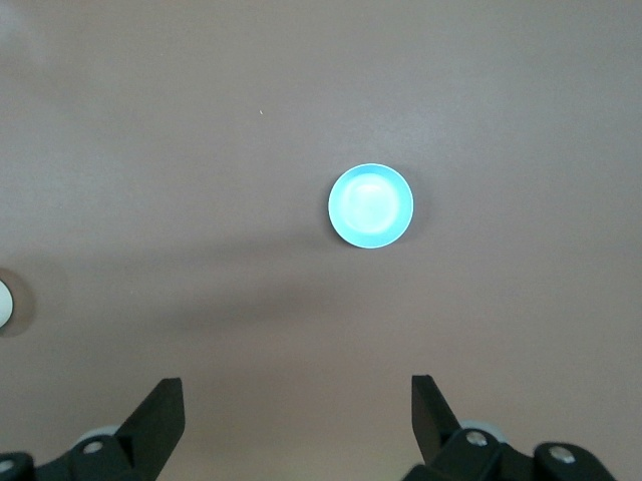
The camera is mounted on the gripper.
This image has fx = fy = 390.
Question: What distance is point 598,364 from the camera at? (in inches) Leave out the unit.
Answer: 24.1

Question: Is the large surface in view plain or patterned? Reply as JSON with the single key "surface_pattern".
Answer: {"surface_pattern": "plain"}

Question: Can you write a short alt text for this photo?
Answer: A round, light blue dish sits on a plain greyish surface, with two black gripper fingers at the bottom edge.

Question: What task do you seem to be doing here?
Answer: The gripper is open above a surface with a round dish on it, so I may be about to pick something up or place something, but the exact task isn't clear.

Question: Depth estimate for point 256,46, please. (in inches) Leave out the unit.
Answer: 22.1

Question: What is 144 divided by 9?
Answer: 144 divided by 9 is 16.

